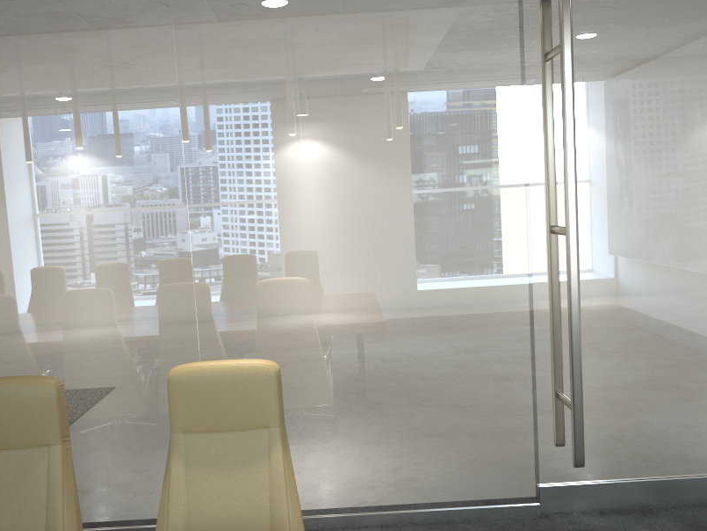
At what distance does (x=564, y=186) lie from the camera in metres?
4.43

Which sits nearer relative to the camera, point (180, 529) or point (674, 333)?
point (180, 529)

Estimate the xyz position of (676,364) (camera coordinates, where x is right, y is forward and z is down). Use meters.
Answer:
(1.94, 4.72, 0.59)

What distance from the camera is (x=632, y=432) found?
475cm

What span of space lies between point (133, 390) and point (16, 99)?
1826mm

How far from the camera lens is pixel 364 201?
15.0ft

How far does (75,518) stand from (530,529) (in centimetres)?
278

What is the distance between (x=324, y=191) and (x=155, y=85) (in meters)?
1.14

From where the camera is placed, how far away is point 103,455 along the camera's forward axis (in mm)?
4656

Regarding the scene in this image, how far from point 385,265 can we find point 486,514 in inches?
64.7

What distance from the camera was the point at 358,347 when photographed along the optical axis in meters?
4.64

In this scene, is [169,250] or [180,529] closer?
[180,529]

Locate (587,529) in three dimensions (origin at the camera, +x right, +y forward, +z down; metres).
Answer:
(1.36, 4.53, 1.54)

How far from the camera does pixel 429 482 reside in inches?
186

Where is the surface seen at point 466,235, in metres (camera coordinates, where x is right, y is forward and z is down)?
(0.66, 4.60, -0.18)

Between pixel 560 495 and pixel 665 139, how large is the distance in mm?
2209

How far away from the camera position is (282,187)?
179 inches

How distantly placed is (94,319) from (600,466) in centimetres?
318

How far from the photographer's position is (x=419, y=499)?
472 cm

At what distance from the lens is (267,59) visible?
14.7ft
